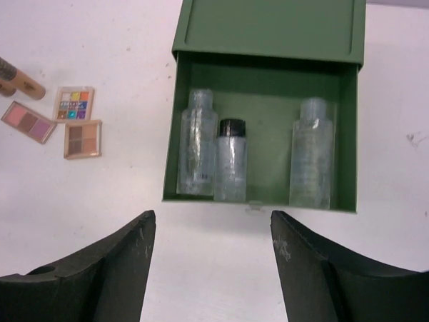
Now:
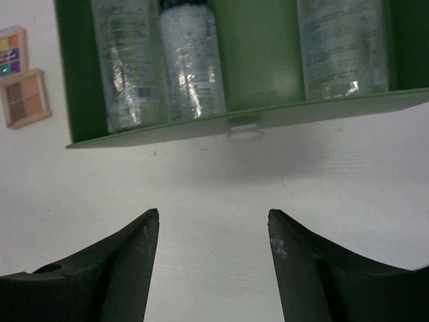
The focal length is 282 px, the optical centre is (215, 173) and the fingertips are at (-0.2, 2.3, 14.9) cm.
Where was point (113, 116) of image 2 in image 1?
[184, 185]
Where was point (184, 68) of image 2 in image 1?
[229, 169]
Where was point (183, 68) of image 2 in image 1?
[229, 169]
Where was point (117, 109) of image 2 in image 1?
[187, 182]
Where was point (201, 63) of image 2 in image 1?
[238, 168]
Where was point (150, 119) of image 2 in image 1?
[204, 191]
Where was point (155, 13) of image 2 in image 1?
[216, 135]
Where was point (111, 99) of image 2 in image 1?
[185, 176]
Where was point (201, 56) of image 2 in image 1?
[239, 164]
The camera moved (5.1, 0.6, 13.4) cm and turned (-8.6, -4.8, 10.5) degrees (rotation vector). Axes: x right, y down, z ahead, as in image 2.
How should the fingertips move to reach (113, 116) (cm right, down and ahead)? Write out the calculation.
Match in image 1: (184, 185)
Lens distortion: small
Corrected for the turn = (184, 185) rotated by (8.6, 4.8, -10.5) degrees = (206, 146)
Shift in x = 206 - 113 = 93 px
Pixels from centre = 206 - 215 = -9 px
Depth = (focal length * move right - pixels from centre * move ahead) / shift = (282 * 5.1 - (-9) * 13.4) / 93 = (1438.2 - (-120.6)) / 93 = 1558.8 / 93 = 16.8 cm
Right of the camera = (x - centre x) * depth / focal length = (113 - 215) * 16.8 / 282 = -6.1 cm
Down from the camera = (y - centre y) * depth / focal length = (116 - 173) * 16.8 / 282 = -3.4 cm
Offset = (right, down, depth) - fingertips = (-6.1, -3.4, 16.8) - (-0.2, 2.3, 14.9) = (-5.9, -5.7, 1.9) cm
Between the fingers? no
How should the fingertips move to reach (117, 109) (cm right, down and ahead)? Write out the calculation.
Match in image 1: (187, 182)
Lens distortion: small
Corrected for the turn = (187, 182) rotated by (8.6, 4.8, -10.5) degrees = (209, 143)
Shift in x = 209 - 117 = 92 px
Pixels from centre = 209 - 215 = -6 px
Depth = (focal length * move right - pixels from centre * move ahead) / shift = (282 * 5.1 - (-6) * 13.4) / 92 = (1438.2 - (-80.4)) / 92 = 1518.6 / 92 = 16.5 cm
Right of the camera = (x - centre x) * depth / focal length = (117 - 215) * 16.5 / 282 = -5.7 cm
Down from the camera = (y - centre y) * depth / focal length = (109 - 173) * 16.5 / 282 = -3.7 cm
Offset = (right, down, depth) - fingertips = (-5.7, -3.7, 16.5) - (-0.2, 2.3, 14.9) = (-5.5, -6.0, 1.6) cm
Between the fingers? no
